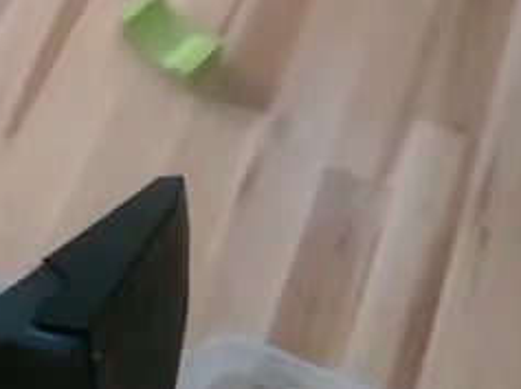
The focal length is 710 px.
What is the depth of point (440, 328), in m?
0.41
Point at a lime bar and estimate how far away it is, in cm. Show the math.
Position in the image: (181, 49)
Endpoints: (126, 3), (208, 69)
Apparent size = sqrt((208 - 126)**2 + (69 - 3)**2) = 105 px
Actual size ~ 6.5 cm
Distance = focal length * actual size / apparent size = 710 * 6.5 / 105 = 44.0 cm
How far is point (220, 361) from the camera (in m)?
0.39
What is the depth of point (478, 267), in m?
0.43
